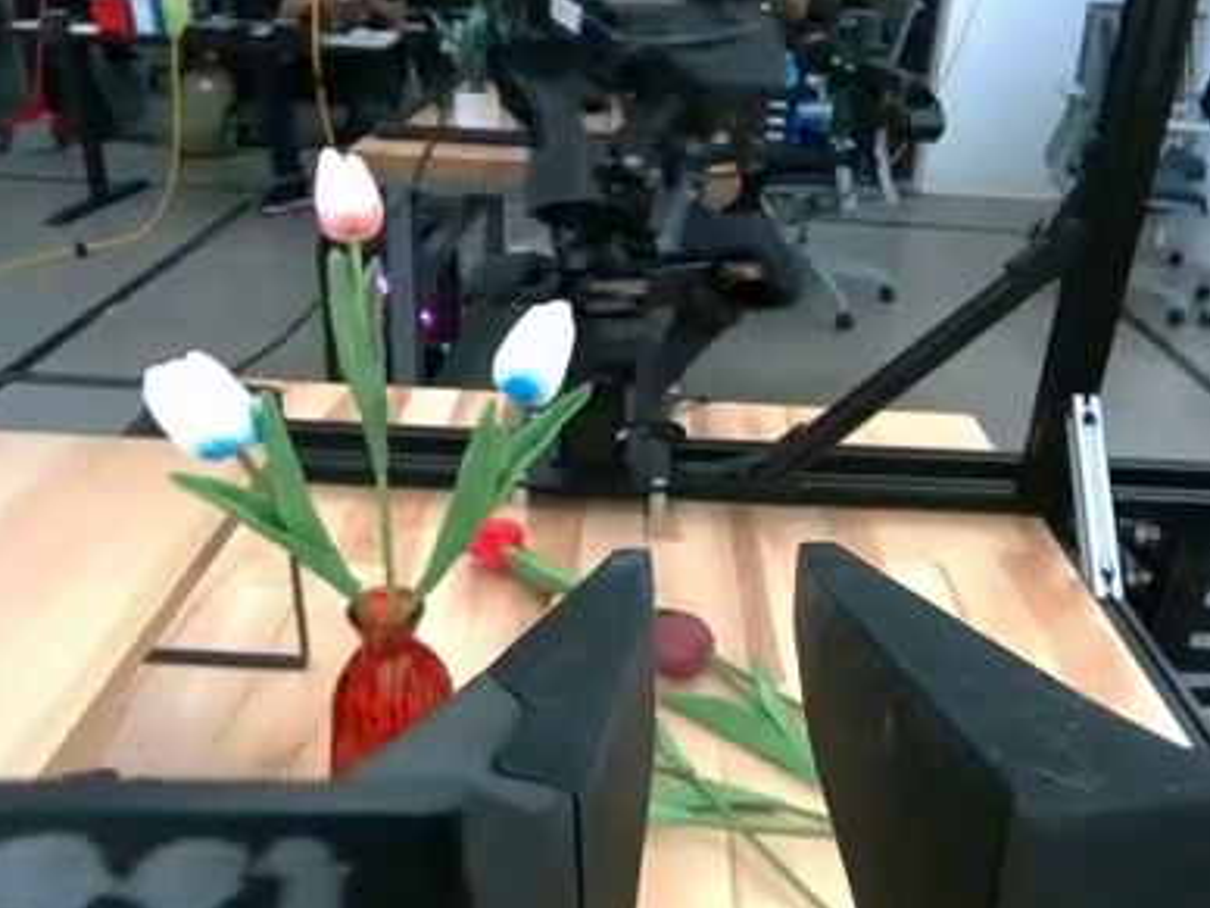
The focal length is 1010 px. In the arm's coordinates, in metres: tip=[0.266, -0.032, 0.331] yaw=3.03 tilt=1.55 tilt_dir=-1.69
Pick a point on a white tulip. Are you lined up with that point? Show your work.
White tulip: at (194, 394)
Going straight down, the gripper lands: below the image
Gap right in the image ≈ -0.187 m
Gap up in the image ≈ 0.294 m
Image right, in the arm's axes = (cos(yaw), sin(yaw)) = (cos(3.03), sin(3.03)) = (-0.994, 0.111)
Image up, in the arm's axes = (-sin(yaw), cos(yaw)) = (-0.111, -0.994)
Move = gap right × image right + gap up × image up = -0.187 × (-0.994, 0.111) + 0.294 × (-0.111, -0.994) = (0.153, -0.313) m
New position = tip + move = (0.266, -0.032) + (0.153, -0.313) = (0.419, -0.345) m
Length of the move = √(0.153² + (-0.313)²) = 0.348 m
Lined up (within 0.02 m)? 0.348 ≥ 0.02, so no
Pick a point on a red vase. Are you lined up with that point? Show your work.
Red vase: at (397, 684)
Going straight down, the gripper lands: below the image
Gap right in the image ≈ -0.110 m
Gap up in the image ≈ 0.313 m
Image right, in the arm's axes = (cos(yaw), sin(yaw)) = (cos(3.03), sin(3.03)) = (-0.994, 0.111)
Image up, in the arm's axes = (-sin(yaw), cos(yaw)) = (-0.111, -0.994)
Move = gap right × image right + gap up × image up = -0.110 × (-0.994, 0.111) + 0.313 × (-0.111, -0.994) = (0.075, -0.323) m
New position = tip + move = (0.266, -0.032) + (0.075, -0.323) = (0.341, -0.355) m
Length of the move = √(0.075² + (-0.323)²) = 0.332 m
Lined up (within 0.02 m)? 0.332 ≥ 0.02, so no
